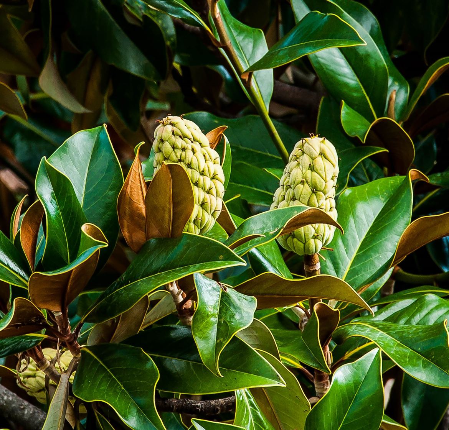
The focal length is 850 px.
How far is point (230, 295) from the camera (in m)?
0.669
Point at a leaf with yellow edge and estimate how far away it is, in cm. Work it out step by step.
Location: (298, 290)
Endpoints: (236, 288), (368, 305)
Span in pixels = √((368 - 236)² + (305 - 288)²) = 133 px
True span ≈ 11.1 cm
Distance = focal length × true span / span in pixels = 850 × 11.1 / 133 = 70.9 cm
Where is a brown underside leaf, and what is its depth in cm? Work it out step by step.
Location: (132, 205)
Endpoints: (132, 250), (140, 143)
Span in pixels = √((140 - 132)² + (250 - 143)²) = 107 px
True span ≈ 8.9 cm
Distance = focal length × true span / span in pixels = 850 × 8.9 / 107 = 70.7 cm
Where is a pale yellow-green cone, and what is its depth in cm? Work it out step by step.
Location: (309, 192)
Endpoints: (302, 255), (314, 136)
Span in pixels = √((314 - 302)² + (255 - 136)²) = 120 px
True span ≈ 10.3 cm
Distance = focal length × true span / span in pixels = 850 × 10.3 / 120 = 73.0 cm
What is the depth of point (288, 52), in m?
0.867
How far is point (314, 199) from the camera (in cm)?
72.8
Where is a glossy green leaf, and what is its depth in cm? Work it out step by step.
Location: (160, 271)
Endpoints: (83, 318), (219, 242)
Span in pixels = √((219 - 83)² + (318 - 242)²) = 156 px
True span ≈ 12.5 cm
Distance = focal length × true span / span in pixels = 850 × 12.5 / 156 = 68.1 cm
